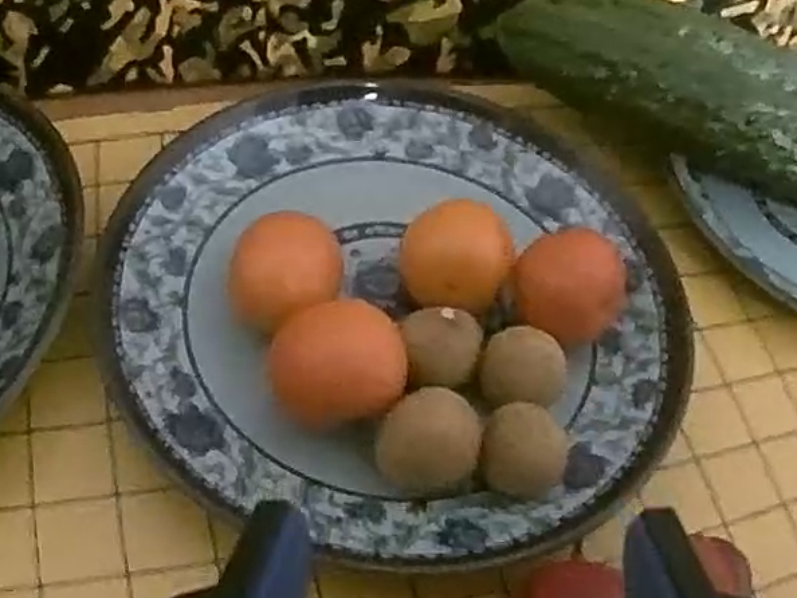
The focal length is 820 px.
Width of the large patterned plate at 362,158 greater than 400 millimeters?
no
